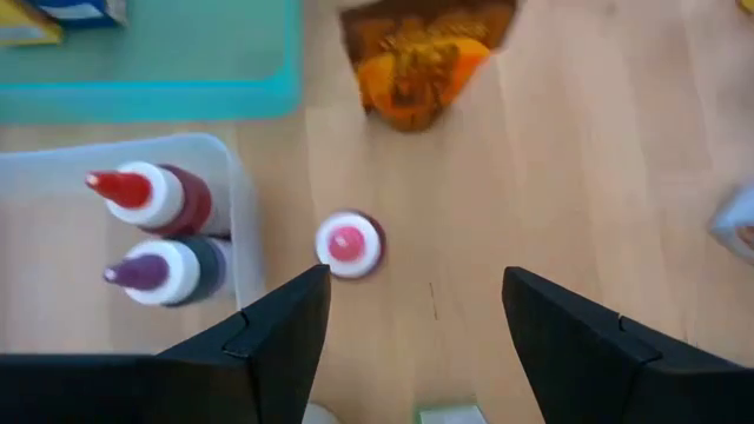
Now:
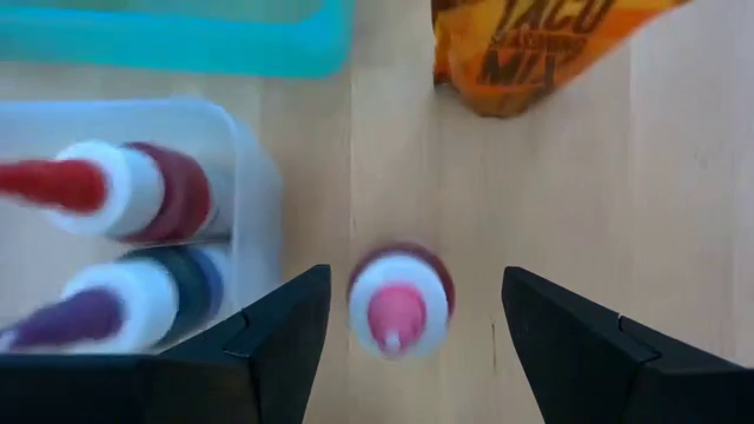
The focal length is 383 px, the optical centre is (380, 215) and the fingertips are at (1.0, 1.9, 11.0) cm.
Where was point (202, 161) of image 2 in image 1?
[205, 179]
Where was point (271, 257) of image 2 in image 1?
[258, 249]
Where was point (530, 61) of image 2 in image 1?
[422, 89]
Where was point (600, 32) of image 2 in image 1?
[458, 69]
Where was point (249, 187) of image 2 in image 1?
[239, 195]
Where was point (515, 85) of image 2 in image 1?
[417, 107]
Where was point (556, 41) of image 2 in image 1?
[433, 76]
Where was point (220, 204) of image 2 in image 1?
[219, 209]
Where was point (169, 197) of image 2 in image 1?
[186, 201]
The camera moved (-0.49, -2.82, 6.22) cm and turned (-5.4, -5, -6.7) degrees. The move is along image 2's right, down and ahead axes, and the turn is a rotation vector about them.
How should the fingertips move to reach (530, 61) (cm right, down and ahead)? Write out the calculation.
Same point in image 1: (422, 89)
Lens distortion: small
With the camera's turn undone = (422, 89) rotated by (5.4, 5, 6.7) degrees = (476, 53)
Disparity in x = 476 - 530 = -54 px
Pixels from centre = 476 - 380 = 96 px
Depth = (focal length * move right - pixels from centre * move ahead) / disparity = (383 * (-0.49) - 96 * 6.22) / (-54) = (-187.67 - 597.12) / (-54) = -784.79 / (-54) = 14.5 cm
Right of the camera = (x - centre x) * depth / focal length = (530 - 380) * 14.5 / 383 = 5.7 cm
Down from the camera = (y - centre y) * depth / focal length = (61 - 215) * 14.5 / 383 = -5.8 cm
Offset = (right, down, depth) - fingertips = (5.7, -5.8, 14.5) - (1.0, 1.9, 11.0) = (4.7, -7.7, 3.5) cm
Would the fingertips close on that exact spot? no
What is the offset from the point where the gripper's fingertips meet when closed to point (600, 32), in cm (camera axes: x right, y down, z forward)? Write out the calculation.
Same point in image 1: (458, 69)
Lens distortion: small
With the camera's turn undone = (458, 69) rotated by (5.4, 5, 6.7) degrees = (518, 35)
Disparity in x = 518 - 600 = -82 px
Pixels from centre = 518 - 380 = 138 px
Depth = (focal length * move right - pixels from centre * move ahead) / disparity = (383 * (-0.49) - 138 * 6.22) / (-82) = (-187.67 - 858.36) / (-82) = -1046.03 / (-82) = 12.8 cm
Right of the camera ≈ 7.5 cm
Down from the camera ≈ -6.2 cm
Offset = (right, down, depth) - fingertips = (7.5, -6.2, 12.8) - (1.0, 1.9, 11.0) = (6.5, -8.1, 1.8) cm
Would the fingertips close on that exact spot? no
